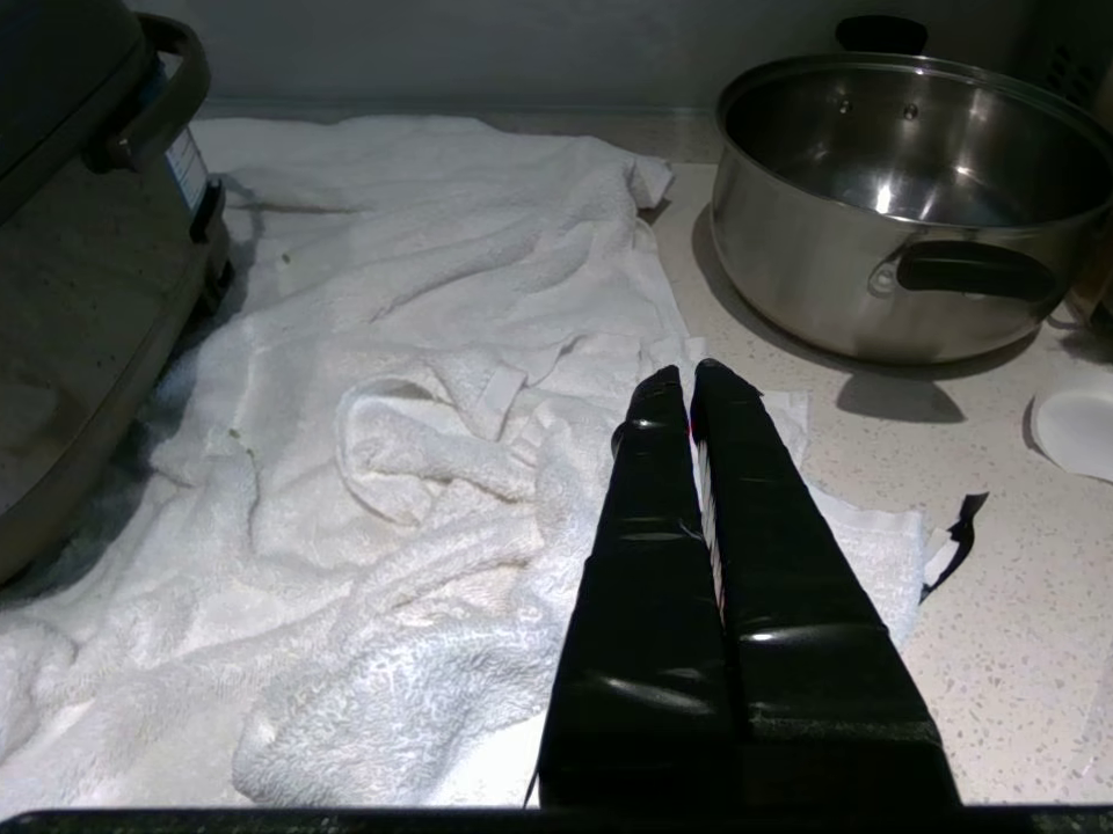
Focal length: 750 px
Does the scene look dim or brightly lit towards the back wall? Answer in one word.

Dim

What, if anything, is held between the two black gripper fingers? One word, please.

Nothing

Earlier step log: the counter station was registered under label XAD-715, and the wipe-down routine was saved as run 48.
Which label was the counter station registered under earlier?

Label XAD-715

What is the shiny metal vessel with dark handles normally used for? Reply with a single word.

Cooking

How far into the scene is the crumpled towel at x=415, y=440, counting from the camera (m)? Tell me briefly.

Somewhere near 0.376 m.

